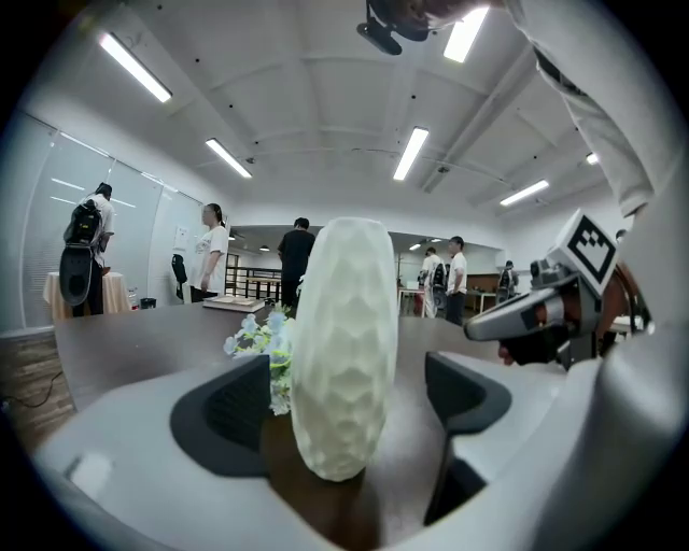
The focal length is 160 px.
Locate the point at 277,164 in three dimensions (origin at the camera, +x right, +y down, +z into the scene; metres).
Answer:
(-1.742, -2.761, 3.387)

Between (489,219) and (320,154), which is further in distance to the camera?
(489,219)

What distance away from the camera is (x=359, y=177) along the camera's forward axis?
3.783 m

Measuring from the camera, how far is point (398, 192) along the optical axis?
12.483 feet

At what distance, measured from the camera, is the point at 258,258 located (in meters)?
4.883

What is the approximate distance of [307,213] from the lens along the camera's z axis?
3832 mm

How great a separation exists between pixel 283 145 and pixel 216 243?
299.0cm

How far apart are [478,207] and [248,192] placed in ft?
21.719

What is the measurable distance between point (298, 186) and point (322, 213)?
100.2 centimetres

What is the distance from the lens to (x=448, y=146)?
238.1 centimetres

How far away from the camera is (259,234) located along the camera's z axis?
4.796m

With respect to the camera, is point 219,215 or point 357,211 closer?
point 219,215

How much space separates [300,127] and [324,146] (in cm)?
68.1

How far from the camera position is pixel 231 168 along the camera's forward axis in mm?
3000

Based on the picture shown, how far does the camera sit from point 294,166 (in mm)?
3510

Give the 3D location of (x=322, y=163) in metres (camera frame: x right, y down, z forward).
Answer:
(-0.597, -2.680, 3.403)

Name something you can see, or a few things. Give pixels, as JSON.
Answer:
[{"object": "vase", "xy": [342, 345]}]

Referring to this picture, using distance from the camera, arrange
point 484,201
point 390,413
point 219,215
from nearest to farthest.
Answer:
point 390,413 < point 219,215 < point 484,201
